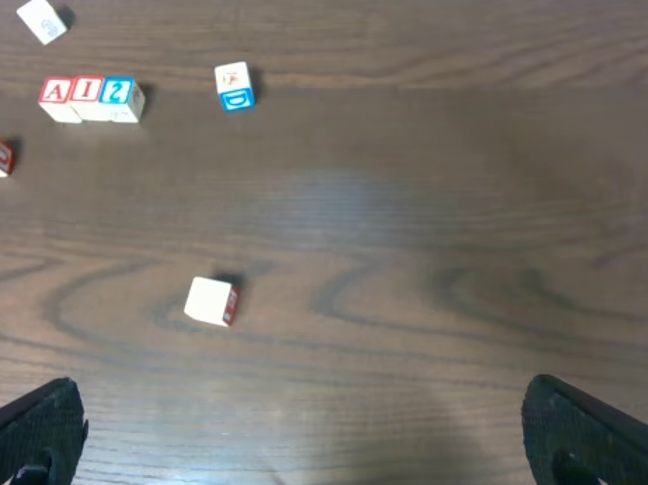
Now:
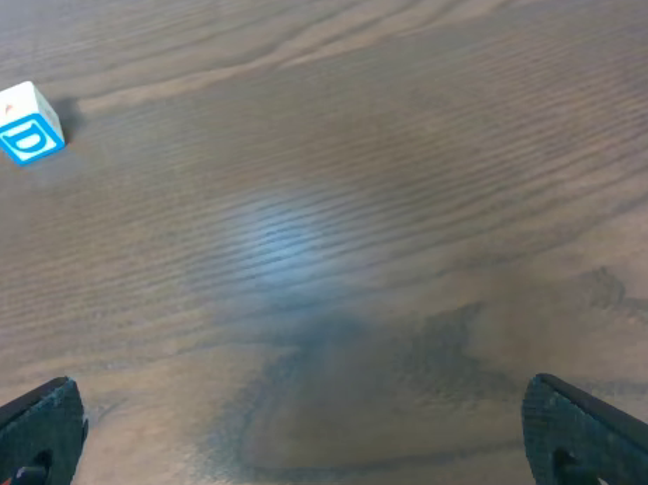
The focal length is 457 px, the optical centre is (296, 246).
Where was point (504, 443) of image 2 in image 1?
[452, 333]
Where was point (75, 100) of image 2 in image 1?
[262, 72]
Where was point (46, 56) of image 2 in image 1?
[244, 29]
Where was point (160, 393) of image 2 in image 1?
[295, 267]
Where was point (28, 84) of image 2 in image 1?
[244, 64]
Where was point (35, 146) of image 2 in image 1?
[239, 103]
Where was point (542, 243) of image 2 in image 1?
[511, 247]
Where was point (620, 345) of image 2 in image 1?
[526, 307]
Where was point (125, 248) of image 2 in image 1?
[285, 185]
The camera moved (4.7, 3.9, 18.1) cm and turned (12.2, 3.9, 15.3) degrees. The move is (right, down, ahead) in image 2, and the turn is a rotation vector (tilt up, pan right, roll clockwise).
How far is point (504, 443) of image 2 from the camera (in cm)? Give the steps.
Same point in image 1: (452, 333)
Lens distortion: small
Corrected for the turn = (452, 333) rotated by (-12.2, -3.9, -15.3) degrees = (457, 392)
Parallax in y = 392 − 443 = -51 px
Pixels from centre = 392 − 246 = 146 px
Depth = (focal length × move down − pixels from centre × move ahead) ÷ parallax = (457 × 3.9 − 146 × 18.1) ÷ (-51) = (1782.3 − 2642.6) ÷ (-51) = -860.3 ÷ (-51) = 16.9 cm
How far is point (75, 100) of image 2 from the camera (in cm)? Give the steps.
Same point in image 1: (262, 72)
Lens distortion: small
Corrected for the turn = (262, 72) rotated by (-12.2, -3.9, -15.3) degrees = (203, 193)
Parallax in x = 203 − 75 = 128 px
Pixels from centre = 203 − 296 = -93 px
Depth = (focal length × move right − pixels from centre × move ahead) ÷ parallax = (457 × 4.7 − (-93) × 18.1) ÷ 128 = (2147.9 − (-1683.3)) ÷ 128 = 3831.2 ÷ 128 = 29.9 cm
